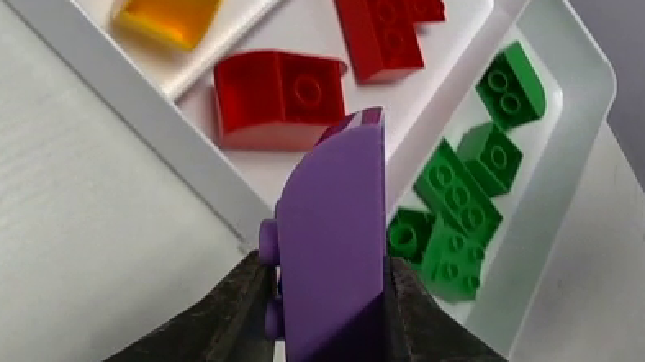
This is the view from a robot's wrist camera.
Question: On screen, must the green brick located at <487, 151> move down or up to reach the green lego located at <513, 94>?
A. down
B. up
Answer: B.

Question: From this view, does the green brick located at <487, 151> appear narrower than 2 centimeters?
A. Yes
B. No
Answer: B.

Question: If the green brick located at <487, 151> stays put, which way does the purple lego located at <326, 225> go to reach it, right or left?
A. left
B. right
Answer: B.

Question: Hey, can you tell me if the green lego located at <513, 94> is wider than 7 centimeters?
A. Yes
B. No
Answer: B.

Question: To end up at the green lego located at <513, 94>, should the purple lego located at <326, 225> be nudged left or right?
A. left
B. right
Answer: B.

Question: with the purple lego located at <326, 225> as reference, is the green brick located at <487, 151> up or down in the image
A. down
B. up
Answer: B.

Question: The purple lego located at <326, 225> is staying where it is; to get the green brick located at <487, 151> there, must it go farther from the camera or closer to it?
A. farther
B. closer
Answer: B.

